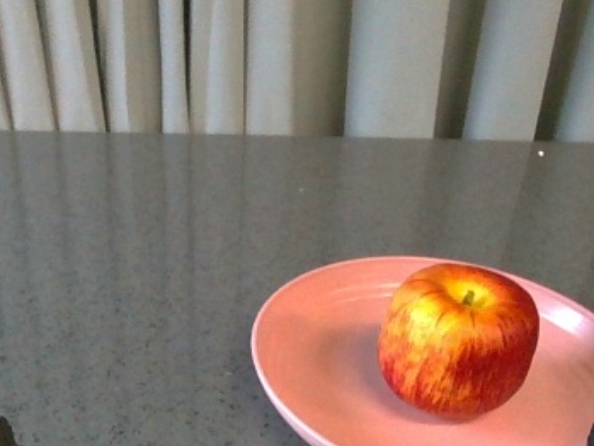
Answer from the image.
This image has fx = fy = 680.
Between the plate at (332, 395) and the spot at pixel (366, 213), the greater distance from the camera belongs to the spot at pixel (366, 213).
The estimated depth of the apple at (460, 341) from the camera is 0.297m.
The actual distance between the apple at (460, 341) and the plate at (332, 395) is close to 0.077m.
